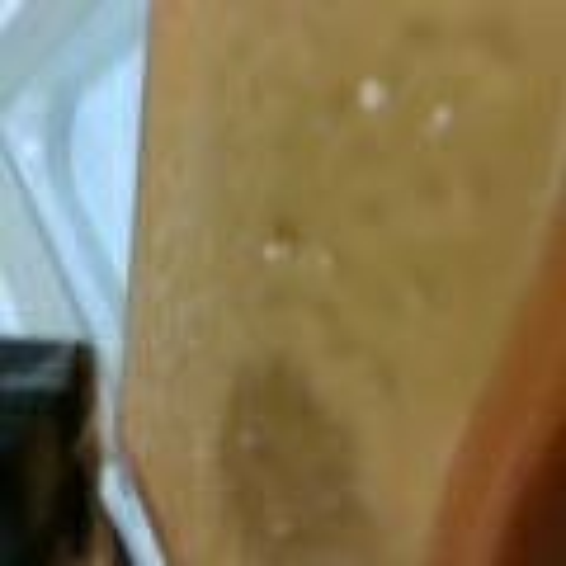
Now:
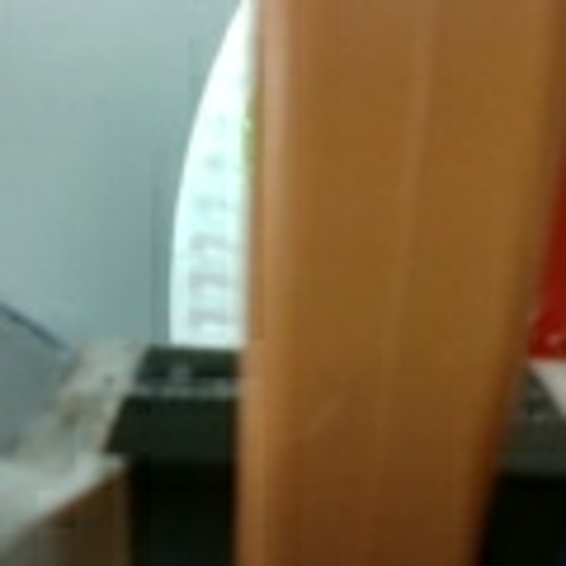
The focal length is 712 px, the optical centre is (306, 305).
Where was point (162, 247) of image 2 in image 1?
out of view
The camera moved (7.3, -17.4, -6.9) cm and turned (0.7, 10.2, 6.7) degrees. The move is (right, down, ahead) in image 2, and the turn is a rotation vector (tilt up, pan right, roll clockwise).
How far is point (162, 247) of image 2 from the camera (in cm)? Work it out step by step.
Match in image 1: out of view, so can't triangulate
Depth by eye ≈ 19.9 cm
